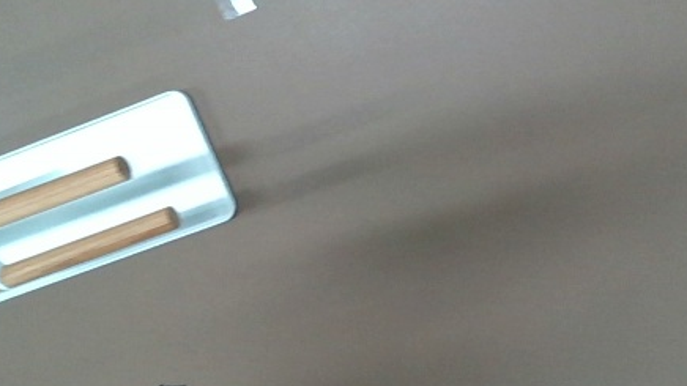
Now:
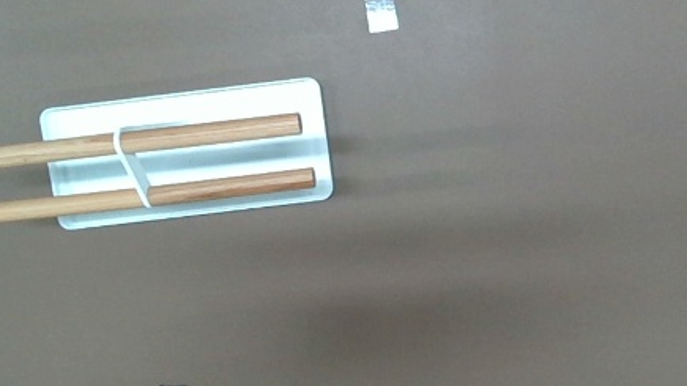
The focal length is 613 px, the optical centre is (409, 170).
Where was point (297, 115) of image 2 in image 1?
[117, 160]
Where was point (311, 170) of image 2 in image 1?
[168, 211]
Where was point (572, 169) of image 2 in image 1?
[500, 121]
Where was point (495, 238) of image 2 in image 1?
[430, 219]
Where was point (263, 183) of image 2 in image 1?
[117, 238]
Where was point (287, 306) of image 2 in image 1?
[225, 338]
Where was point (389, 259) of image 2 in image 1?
[319, 266]
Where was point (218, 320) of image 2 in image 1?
[159, 366]
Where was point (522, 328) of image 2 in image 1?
[485, 309]
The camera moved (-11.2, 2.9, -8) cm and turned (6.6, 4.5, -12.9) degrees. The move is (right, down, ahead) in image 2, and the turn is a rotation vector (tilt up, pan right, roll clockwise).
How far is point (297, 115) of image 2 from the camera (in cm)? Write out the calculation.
Same point in image 1: (117, 160)
Lens distortion: small
With the camera's turn undone = (117, 160) rotated by (-6.6, -4.5, 12.9) degrees = (58, 158)
Shift in x = 58 − 297 = -239 px
Pixels from centre = 58 − 409 = -351 px
Depth = (focal length × move right − pixels from centre × move ahead) ÷ shift = (613 × (-11.2) − (-351) × (-8)) ÷ (-239) = (-6865.6 − 2808) ÷ (-239) = -9673.6 ÷ (-239) = 40.5 cm
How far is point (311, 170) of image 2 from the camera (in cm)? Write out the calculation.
Same point in image 1: (168, 211)
Lens distortion: small
With the camera's turn undone = (168, 211) rotated by (-6.6, -4.5, 12.9) degrees = (97, 222)
Shift in x = 97 − 311 = -214 px
Pixels from centre = 97 − 409 = -312 px
Depth = (focal length × move right − pixels from centre × move ahead) ÷ shift = (613 × (-11.2) − (-312) × (-8)) ÷ (-214) = (-6865.6 − 2496) ÷ (-214) = -9361.6 ÷ (-214) = 43.7 cm
